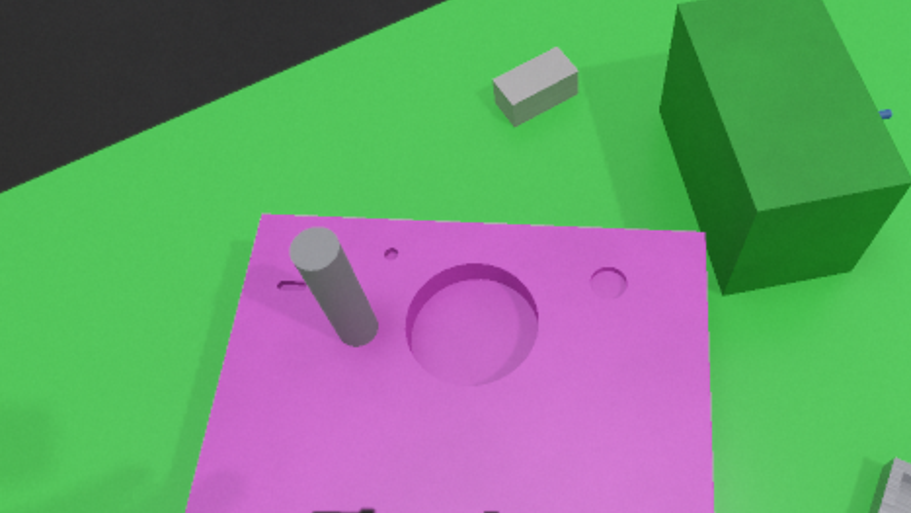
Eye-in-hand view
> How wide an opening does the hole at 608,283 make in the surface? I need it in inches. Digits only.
0.6
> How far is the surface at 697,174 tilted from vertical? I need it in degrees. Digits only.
0
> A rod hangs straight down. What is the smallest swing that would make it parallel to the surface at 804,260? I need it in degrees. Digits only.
0
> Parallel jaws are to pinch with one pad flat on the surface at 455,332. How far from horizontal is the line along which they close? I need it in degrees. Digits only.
90
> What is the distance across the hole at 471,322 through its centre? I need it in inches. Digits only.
2.1
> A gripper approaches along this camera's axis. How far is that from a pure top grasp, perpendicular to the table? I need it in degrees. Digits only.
30
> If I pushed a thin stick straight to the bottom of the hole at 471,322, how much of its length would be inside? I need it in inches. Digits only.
0.6
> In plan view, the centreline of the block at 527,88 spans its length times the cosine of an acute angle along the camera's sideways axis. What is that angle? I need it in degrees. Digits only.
30
